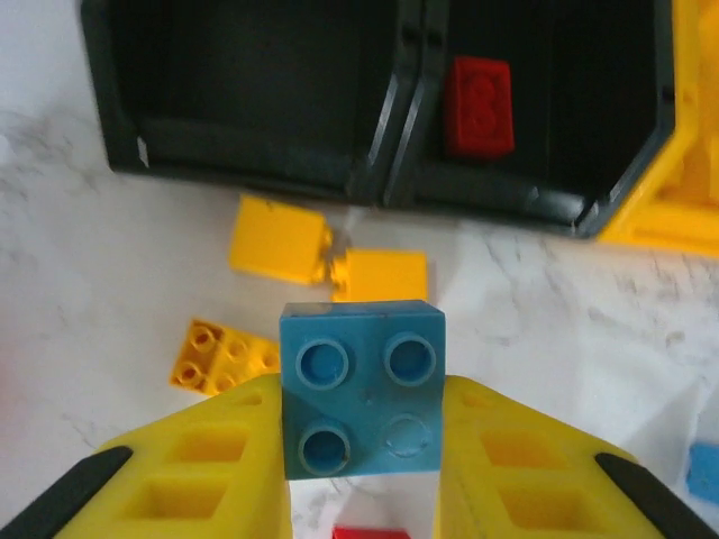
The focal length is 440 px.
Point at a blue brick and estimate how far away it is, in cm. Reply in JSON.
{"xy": [362, 393], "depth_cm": 8.3}
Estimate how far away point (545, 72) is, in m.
0.274
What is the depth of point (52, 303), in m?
0.204
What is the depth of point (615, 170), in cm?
21.5
